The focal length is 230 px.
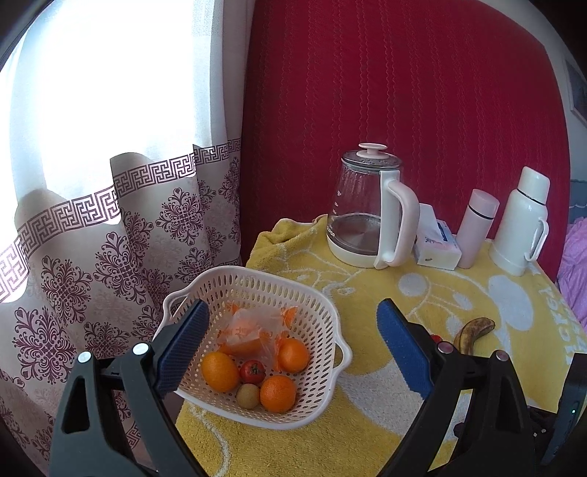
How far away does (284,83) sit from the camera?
71.9cm

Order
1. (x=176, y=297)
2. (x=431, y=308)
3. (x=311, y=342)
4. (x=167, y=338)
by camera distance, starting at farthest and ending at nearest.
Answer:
(x=431, y=308)
(x=311, y=342)
(x=176, y=297)
(x=167, y=338)

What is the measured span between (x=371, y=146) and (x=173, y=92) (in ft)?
1.534

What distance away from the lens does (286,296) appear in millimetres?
263

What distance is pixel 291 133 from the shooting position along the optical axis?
776 mm

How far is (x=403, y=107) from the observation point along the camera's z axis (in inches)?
25.53

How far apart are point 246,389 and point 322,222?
0.356 m

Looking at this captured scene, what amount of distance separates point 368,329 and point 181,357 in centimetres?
25.2

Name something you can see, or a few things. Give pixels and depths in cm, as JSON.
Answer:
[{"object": "patterned curtain", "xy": [110, 238], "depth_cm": 27.5}, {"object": "red quilted backdrop", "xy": [403, 91], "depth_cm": 62.9}]

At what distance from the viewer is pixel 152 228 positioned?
1.541 ft

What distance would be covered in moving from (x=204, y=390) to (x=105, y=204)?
290 millimetres

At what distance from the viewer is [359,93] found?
2.208 ft

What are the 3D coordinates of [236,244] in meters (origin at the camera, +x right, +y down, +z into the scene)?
(-0.193, 0.016, 0.779)

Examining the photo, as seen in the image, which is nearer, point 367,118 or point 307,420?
point 307,420

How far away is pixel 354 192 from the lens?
350 millimetres

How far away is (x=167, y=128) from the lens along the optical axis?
16.21 inches

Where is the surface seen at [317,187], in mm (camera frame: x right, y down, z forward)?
(99, -195, 819)

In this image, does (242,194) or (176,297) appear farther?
(242,194)
